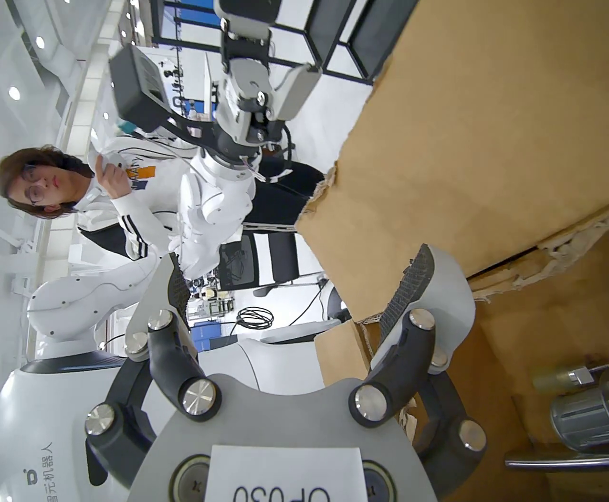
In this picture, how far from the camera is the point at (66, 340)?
13.9 inches

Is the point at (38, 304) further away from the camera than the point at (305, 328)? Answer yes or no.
No

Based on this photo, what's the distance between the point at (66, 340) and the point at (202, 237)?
11.3 inches

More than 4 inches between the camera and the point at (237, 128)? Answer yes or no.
Yes

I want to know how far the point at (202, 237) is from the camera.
16.4 inches

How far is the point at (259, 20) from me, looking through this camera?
7.2 inches

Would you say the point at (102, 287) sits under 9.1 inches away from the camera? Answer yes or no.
No

